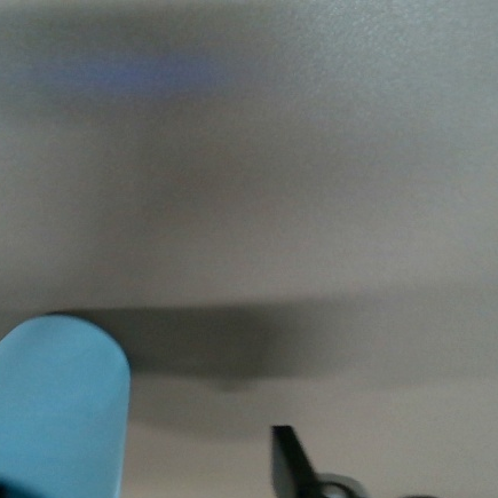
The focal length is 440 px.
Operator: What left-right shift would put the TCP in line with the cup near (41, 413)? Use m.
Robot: Approximately 0.035 m to the left.
